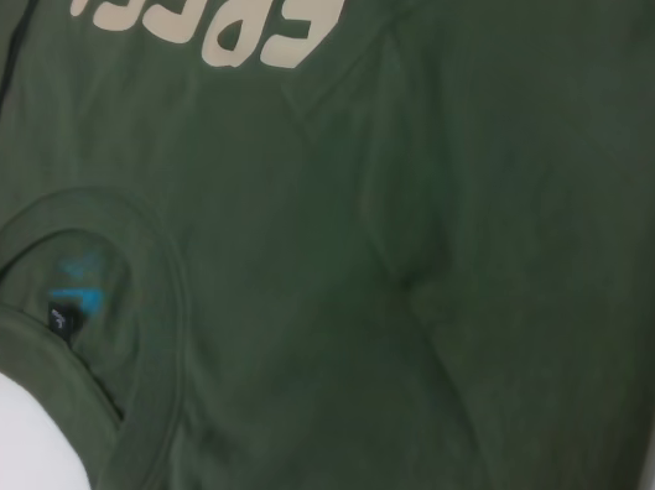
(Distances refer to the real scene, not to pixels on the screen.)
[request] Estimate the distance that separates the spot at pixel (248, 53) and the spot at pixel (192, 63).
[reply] 0.031 meters
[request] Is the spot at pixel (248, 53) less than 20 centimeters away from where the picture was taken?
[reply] No
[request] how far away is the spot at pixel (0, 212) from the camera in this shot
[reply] 0.382 meters
